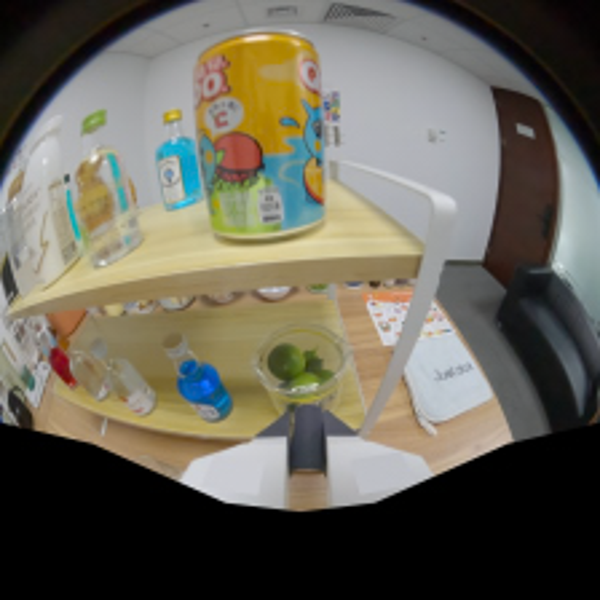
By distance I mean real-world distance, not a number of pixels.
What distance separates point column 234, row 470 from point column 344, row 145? 196.7 centimetres.
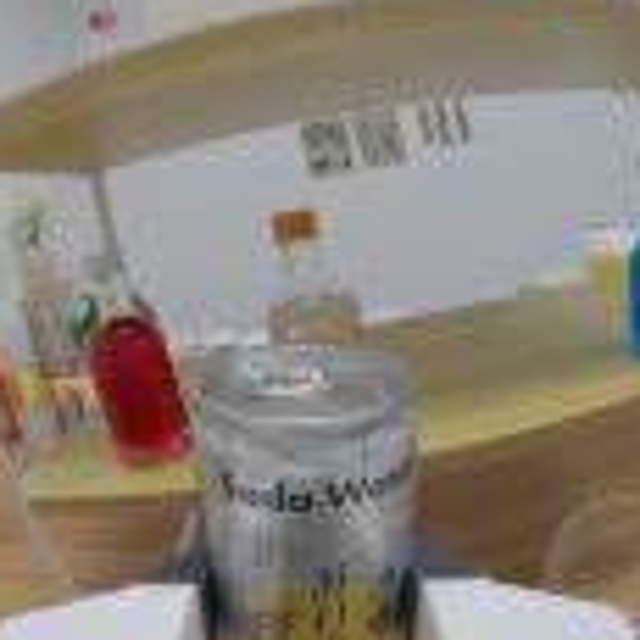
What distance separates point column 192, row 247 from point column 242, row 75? 189.1 centimetres.
